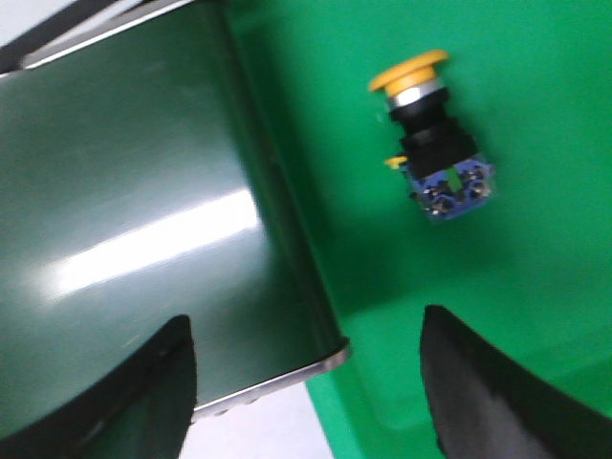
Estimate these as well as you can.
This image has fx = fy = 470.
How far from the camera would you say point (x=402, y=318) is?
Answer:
About 25.5 cm
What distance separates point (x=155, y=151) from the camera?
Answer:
About 18.9 cm
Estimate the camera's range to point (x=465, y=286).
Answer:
About 25.3 cm
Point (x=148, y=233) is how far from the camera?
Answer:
About 19.1 cm
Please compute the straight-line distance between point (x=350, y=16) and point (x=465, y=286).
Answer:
About 15.5 cm
